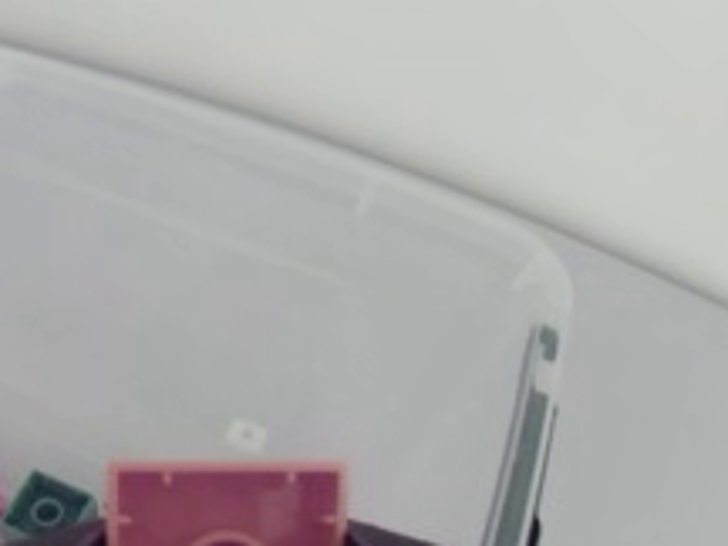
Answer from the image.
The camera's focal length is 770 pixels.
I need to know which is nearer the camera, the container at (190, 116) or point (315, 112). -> container at (190, 116)
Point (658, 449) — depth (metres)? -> 0.431
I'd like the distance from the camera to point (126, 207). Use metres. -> 0.271
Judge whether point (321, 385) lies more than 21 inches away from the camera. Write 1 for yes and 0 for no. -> 0
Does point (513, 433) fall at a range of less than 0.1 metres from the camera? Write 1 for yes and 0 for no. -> 0
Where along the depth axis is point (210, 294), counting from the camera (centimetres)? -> 28.4
